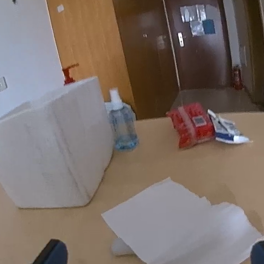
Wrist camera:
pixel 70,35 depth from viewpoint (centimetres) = 169.5
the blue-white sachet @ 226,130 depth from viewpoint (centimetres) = 38.5
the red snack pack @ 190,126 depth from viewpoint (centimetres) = 39.7
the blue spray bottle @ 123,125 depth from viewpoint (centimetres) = 43.7
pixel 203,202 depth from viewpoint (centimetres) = 24.9
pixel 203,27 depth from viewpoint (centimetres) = 345.9
